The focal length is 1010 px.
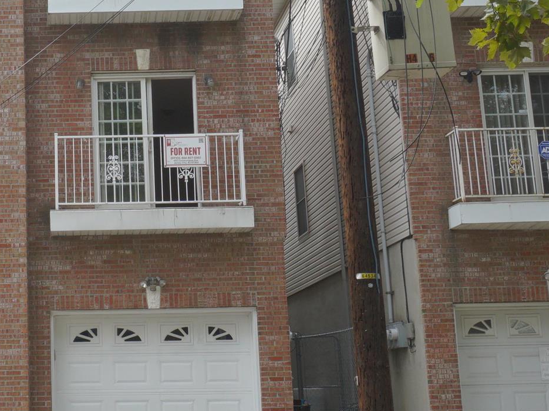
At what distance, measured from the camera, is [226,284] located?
543 inches

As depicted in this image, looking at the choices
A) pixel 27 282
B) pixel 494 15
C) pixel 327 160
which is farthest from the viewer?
pixel 327 160

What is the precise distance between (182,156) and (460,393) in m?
4.91

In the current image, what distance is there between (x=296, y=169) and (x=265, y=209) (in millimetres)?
5624

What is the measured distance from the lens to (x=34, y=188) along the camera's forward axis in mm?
13579

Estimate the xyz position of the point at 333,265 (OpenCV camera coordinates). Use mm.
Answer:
(906, 983, 17222)

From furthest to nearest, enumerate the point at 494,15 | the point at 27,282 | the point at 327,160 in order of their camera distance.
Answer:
the point at 327,160 → the point at 27,282 → the point at 494,15

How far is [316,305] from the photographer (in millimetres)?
18372

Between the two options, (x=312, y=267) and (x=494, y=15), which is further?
(x=312, y=267)

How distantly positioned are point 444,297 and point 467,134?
229 cm

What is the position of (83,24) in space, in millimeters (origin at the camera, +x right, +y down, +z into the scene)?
(-2652, -2536, 13914)

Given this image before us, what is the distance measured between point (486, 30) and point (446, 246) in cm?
687

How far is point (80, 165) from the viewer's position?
13.7 meters

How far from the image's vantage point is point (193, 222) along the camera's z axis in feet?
43.8

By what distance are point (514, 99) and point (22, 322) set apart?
7.67m

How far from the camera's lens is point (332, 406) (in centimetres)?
1698

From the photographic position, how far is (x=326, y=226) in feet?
57.8

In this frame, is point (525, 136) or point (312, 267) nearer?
point (525, 136)

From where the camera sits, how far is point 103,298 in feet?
44.1

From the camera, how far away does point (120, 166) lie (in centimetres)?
1382

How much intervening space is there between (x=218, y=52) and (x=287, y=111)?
6.30 metres

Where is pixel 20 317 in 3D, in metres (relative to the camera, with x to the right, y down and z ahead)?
(-3.31, 1.48, 12.94)
